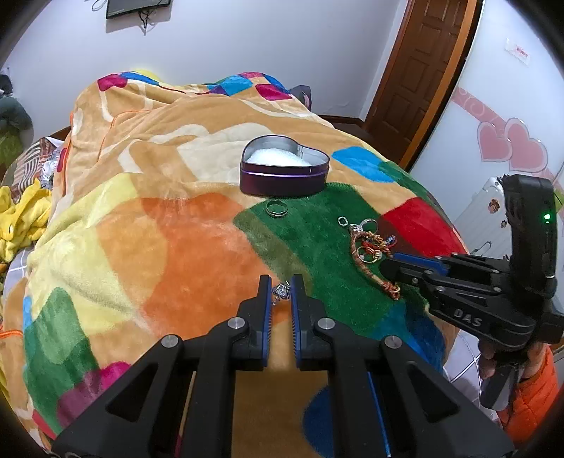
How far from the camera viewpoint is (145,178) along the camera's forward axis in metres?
0.170

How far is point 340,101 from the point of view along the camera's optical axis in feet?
5.854

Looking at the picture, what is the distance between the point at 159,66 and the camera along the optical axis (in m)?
0.903

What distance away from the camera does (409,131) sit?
1.548 meters

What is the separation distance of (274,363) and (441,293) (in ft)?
0.360

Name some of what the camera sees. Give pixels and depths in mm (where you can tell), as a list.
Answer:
- small square silver link (343, 221): 215 mm
- orange sleeve (532, 395)
- open purple heart-shaped tin (282, 181): 211 mm
- silver ring (277, 208)
- wooden door (420, 70): 1203 mm
- small silver earring (282, 291): 145 mm

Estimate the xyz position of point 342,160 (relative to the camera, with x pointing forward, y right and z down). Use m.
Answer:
(0.305, 0.090, -0.100)

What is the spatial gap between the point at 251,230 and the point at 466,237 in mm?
884

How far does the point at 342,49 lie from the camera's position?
51.38 inches

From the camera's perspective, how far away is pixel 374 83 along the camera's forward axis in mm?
1685

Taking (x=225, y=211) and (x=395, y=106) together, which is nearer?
(x=225, y=211)

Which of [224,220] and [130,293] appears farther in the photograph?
[224,220]

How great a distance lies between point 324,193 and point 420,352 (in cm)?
18.9

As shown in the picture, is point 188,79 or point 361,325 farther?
point 188,79

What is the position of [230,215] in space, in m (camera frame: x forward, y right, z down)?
(0.194, -0.047, -0.011)

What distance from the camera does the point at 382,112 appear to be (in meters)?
1.753

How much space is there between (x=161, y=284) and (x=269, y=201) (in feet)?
0.439

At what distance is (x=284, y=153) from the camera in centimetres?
26.4
